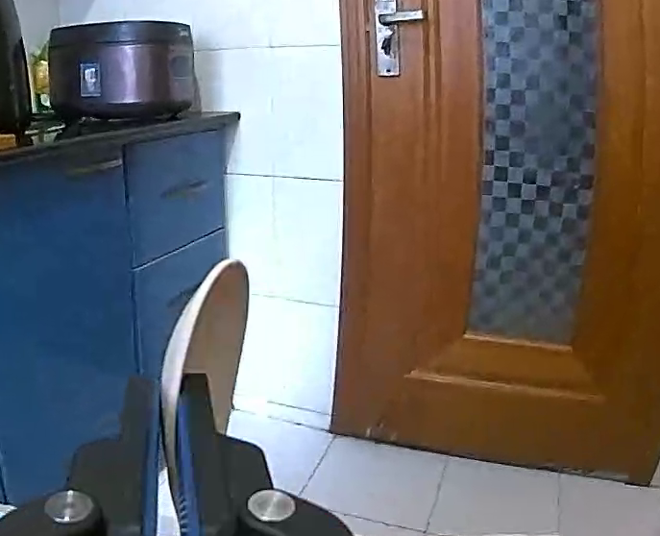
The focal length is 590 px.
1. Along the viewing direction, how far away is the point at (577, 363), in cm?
It's 125.3 centimeters away.
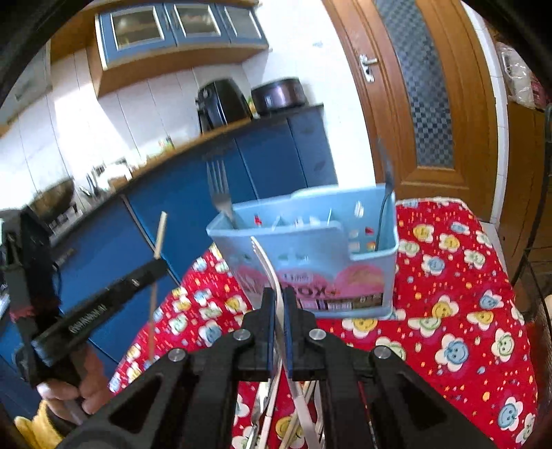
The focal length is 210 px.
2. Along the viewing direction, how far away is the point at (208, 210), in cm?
It's 71.6 centimeters away.
